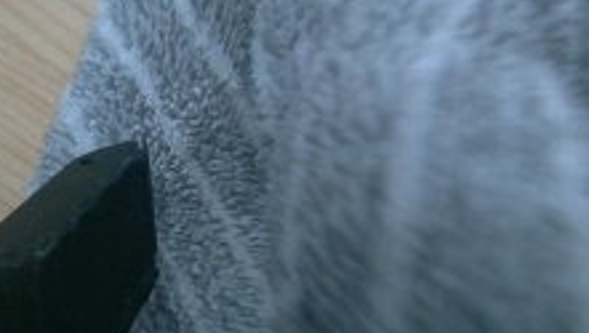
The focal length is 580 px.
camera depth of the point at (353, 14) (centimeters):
11
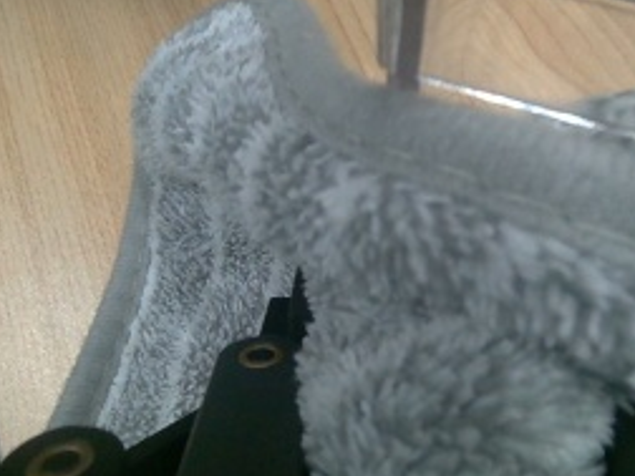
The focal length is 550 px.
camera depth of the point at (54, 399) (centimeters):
11
